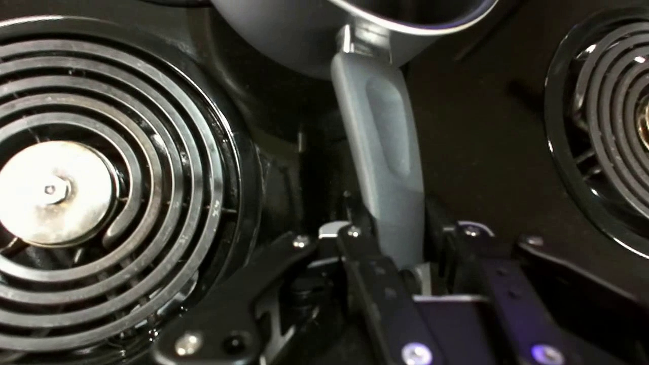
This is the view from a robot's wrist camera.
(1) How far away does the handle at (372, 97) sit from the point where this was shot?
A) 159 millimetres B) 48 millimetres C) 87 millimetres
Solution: A
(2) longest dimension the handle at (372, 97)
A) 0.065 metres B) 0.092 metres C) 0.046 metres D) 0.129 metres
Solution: B
